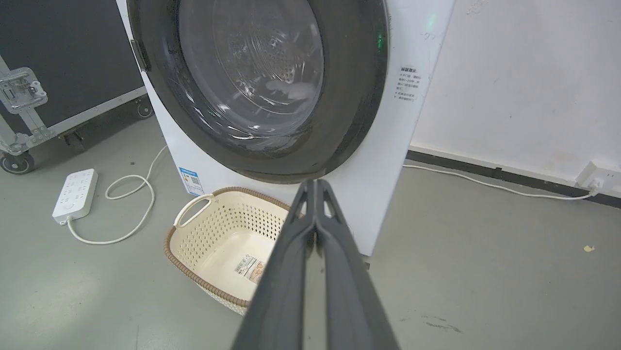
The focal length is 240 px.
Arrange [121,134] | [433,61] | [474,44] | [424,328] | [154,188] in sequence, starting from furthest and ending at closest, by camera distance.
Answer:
[121,134] → [154,188] → [474,44] → [424,328] → [433,61]

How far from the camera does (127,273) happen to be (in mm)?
604

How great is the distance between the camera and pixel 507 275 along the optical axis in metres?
0.615

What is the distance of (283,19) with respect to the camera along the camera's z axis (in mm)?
390

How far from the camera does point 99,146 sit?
1074mm

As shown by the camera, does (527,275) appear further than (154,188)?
No

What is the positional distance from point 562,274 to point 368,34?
832 millimetres

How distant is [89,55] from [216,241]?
94.8 centimetres

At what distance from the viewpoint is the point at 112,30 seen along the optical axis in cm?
97.1

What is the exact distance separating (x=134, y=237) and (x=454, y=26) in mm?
1158

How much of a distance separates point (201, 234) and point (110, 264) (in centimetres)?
27.3

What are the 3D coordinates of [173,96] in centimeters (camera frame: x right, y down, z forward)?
(-29.3, -16.4, 50.8)

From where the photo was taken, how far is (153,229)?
713 millimetres

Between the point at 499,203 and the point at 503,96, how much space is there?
36.4 centimetres

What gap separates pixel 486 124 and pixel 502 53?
23.3 centimetres

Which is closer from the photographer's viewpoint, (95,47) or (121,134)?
(95,47)

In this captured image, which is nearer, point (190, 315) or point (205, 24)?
point (205, 24)

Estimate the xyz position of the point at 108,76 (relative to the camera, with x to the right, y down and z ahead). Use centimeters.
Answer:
(-87.5, -42.1, 100.7)

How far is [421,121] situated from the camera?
91.2cm

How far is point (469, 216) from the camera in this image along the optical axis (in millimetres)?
773

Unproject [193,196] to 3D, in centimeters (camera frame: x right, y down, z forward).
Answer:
(-40.4, 8.1, 82.7)

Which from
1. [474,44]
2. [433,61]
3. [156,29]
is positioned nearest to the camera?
[433,61]

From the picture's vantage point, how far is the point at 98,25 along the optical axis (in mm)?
912
